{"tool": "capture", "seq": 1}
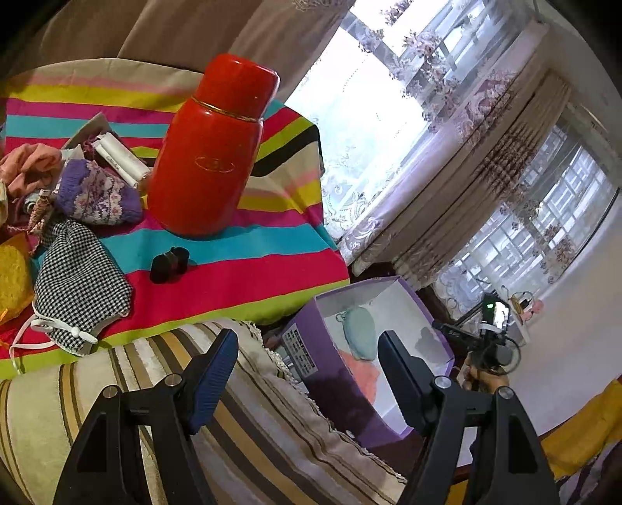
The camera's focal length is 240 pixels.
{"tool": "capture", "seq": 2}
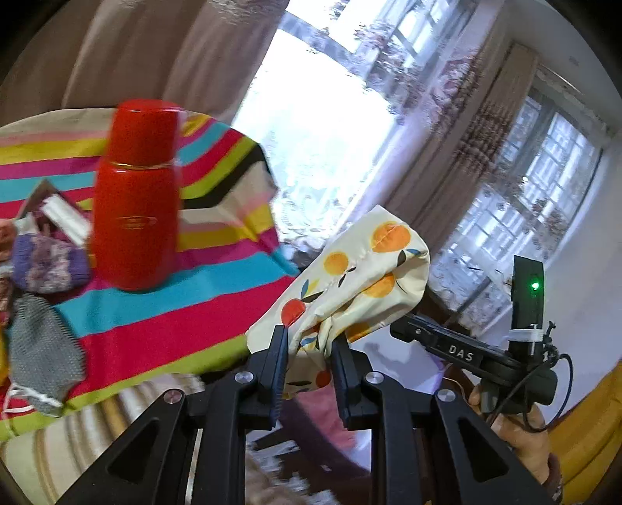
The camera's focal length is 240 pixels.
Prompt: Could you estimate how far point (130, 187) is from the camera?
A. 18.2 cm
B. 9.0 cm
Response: A.

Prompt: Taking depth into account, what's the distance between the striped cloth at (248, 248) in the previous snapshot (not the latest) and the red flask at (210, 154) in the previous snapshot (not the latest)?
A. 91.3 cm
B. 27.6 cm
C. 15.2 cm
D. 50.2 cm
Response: C.

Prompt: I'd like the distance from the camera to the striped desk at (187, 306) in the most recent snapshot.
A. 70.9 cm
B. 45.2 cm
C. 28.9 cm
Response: C.

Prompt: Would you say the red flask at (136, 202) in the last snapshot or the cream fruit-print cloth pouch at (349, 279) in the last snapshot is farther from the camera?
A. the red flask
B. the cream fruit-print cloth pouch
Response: A.

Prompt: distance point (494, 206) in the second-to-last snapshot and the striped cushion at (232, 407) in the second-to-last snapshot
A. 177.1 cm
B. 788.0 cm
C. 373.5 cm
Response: A.

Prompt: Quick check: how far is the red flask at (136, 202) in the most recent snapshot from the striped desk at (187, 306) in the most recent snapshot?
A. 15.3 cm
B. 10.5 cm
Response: A.

